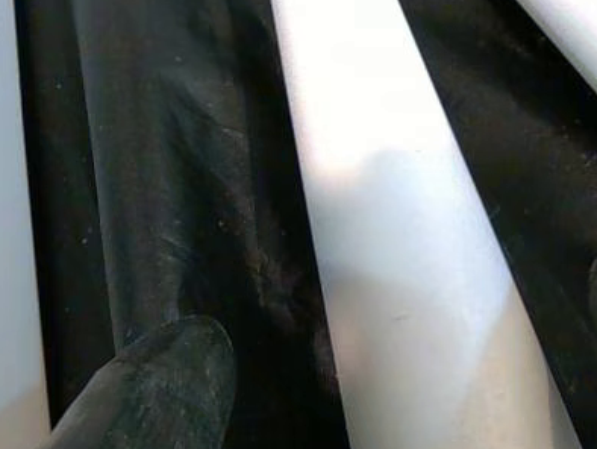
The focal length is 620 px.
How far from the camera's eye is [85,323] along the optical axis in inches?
5.59

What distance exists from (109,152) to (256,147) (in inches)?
1.41

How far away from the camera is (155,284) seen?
13.3 centimetres

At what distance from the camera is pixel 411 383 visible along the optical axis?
0.105 metres

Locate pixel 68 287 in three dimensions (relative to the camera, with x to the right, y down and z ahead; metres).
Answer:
(-0.054, 0.015, 0.148)

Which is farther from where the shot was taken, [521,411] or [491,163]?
[491,163]

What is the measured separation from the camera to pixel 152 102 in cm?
15.6

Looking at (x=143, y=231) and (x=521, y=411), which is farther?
(x=143, y=231)

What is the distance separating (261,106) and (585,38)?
7.6 cm

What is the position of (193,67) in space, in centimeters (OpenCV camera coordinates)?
(-2.7, -4.0, 16.2)

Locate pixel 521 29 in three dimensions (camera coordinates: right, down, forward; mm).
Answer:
(56, -49, 150)

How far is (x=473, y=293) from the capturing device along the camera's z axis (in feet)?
0.357

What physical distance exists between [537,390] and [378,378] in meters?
0.028

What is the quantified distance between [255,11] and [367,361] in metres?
0.106

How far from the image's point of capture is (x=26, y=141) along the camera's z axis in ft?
0.569

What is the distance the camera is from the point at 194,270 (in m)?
0.135

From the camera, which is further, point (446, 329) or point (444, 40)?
point (444, 40)

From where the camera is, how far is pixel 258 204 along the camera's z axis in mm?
142

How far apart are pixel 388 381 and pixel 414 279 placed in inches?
0.75

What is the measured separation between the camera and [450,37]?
0.155 metres

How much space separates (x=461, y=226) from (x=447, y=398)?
1.33 inches
